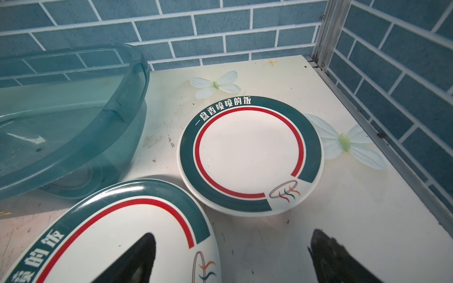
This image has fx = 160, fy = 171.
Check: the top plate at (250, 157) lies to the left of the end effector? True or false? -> False
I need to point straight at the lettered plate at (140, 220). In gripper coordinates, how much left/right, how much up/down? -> Shift 9.5 centimetres to the left and 5.5 centimetres down.
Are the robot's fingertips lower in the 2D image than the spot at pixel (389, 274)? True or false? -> False.
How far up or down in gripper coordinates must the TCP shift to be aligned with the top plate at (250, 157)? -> The gripper's vertical error to the top plate at (250, 157), expressed in its own frame, is 2.1 centimetres down.
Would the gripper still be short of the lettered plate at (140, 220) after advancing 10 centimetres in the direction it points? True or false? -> False
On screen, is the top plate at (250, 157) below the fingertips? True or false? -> False.
